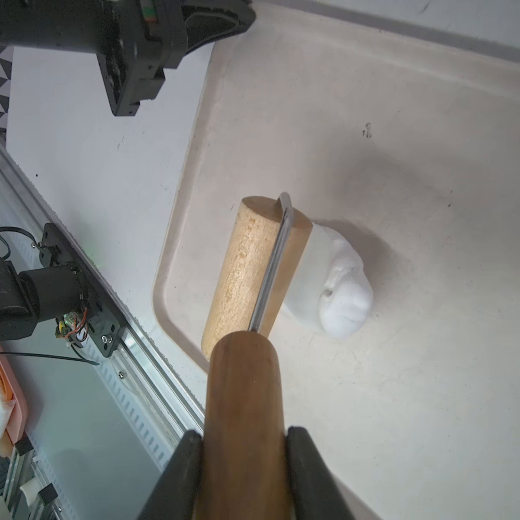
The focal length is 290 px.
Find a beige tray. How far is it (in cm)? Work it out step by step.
Pixel: (453, 154)
Edge pixels: (363, 499), (472, 54)
Size in pixels = √((472 - 363)² + (499 - 54)²) = 458 px
Actual size ≈ 27.8 cm
Depth = focal length · actual size / size in pixels = 290 · 27.8 / 458 = 17.6 cm
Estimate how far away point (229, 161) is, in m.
0.241
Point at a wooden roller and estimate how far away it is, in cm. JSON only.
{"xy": [244, 487], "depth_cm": 7.1}
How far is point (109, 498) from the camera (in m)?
0.465
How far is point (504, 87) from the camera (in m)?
0.146
